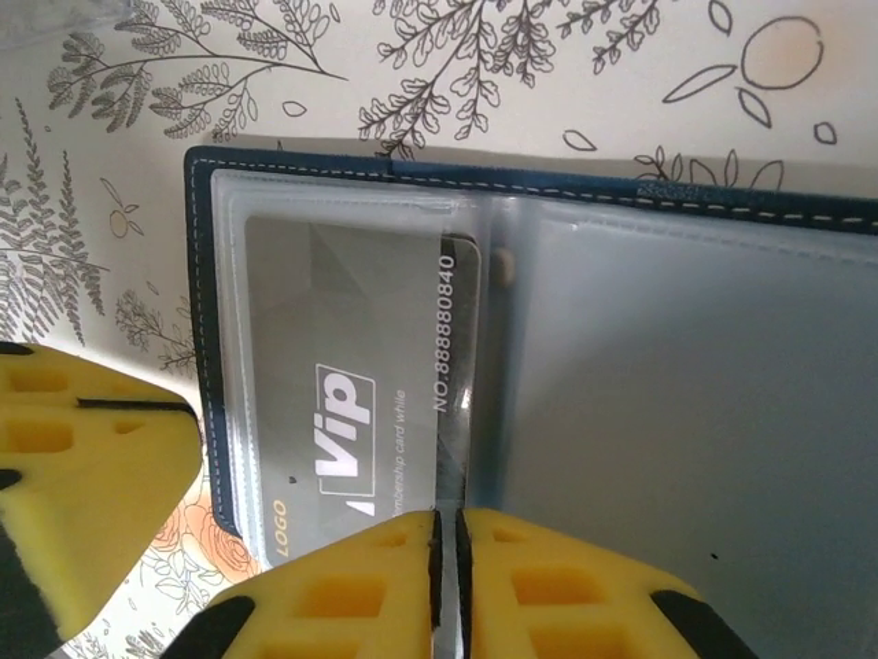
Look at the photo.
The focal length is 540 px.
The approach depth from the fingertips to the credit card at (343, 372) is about 21mm.
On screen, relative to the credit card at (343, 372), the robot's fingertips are lower.
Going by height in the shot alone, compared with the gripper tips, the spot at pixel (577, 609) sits lower.
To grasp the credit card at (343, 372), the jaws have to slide left.
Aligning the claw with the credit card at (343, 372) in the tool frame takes 20mm left and 20mm up.
